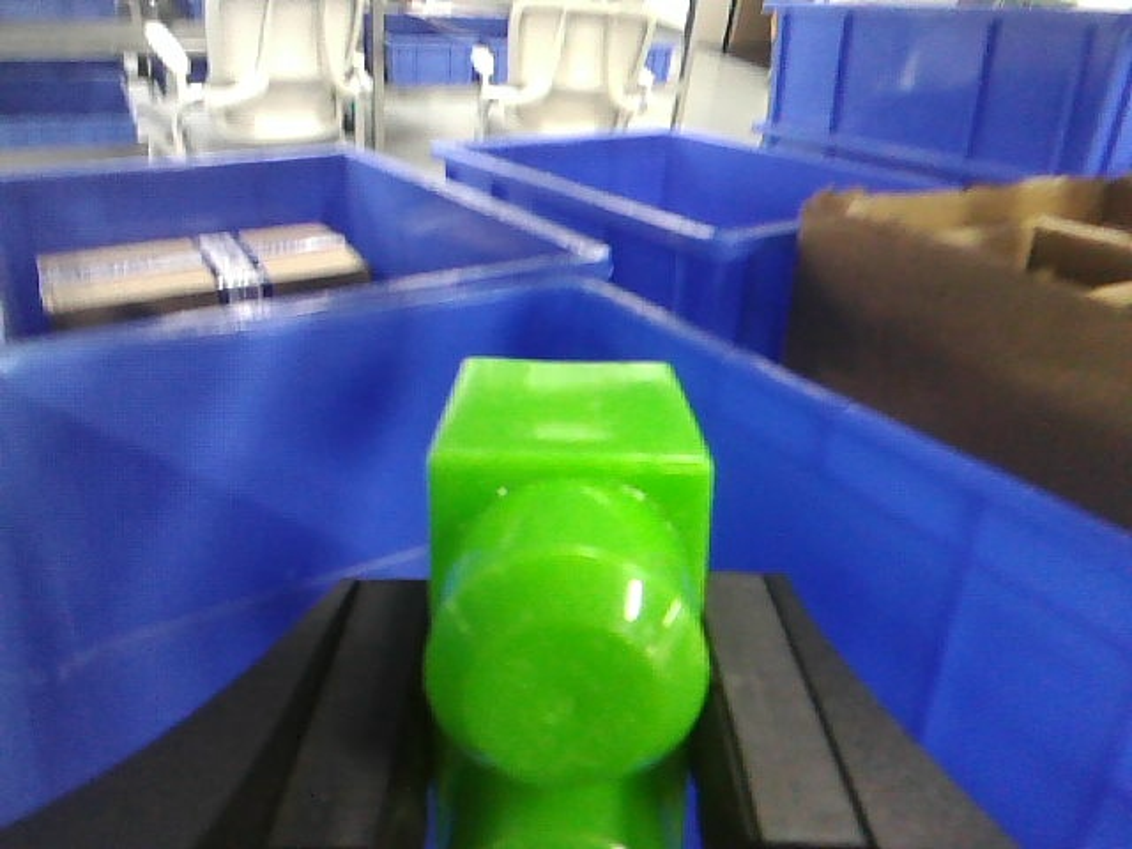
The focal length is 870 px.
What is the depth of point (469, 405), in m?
0.109
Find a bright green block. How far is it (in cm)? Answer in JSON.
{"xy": [572, 467], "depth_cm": 9.5}
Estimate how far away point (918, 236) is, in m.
0.525
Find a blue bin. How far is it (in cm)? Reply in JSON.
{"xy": [690, 248], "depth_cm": 62.7}
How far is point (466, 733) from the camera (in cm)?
8.5
